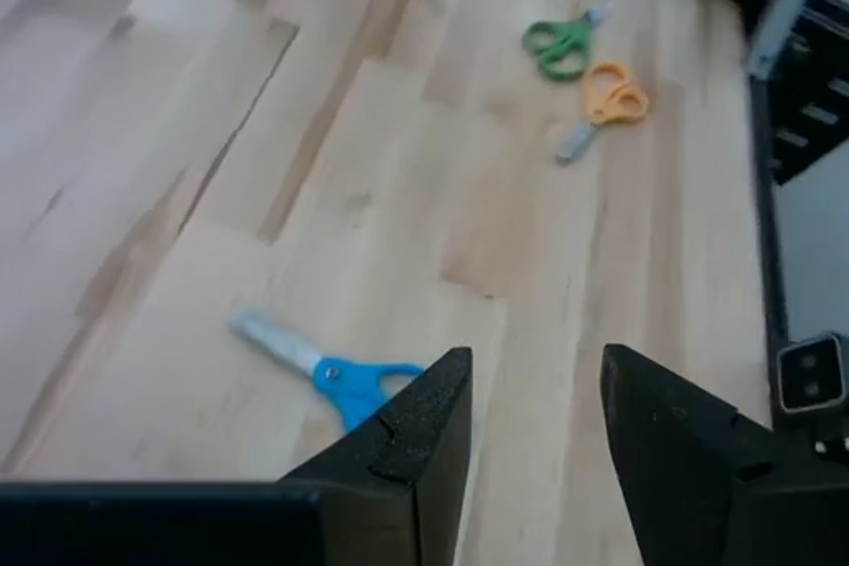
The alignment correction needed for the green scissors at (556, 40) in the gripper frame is 4.2 cm right and 8.5 cm up.
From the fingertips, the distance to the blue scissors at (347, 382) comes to 16.9 cm.
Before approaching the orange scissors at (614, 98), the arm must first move 8.5 cm right and 4.2 cm up.
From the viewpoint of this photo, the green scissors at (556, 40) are 42.3 cm away.
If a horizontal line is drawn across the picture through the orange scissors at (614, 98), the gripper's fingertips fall below it.
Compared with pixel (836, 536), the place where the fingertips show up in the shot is higher.
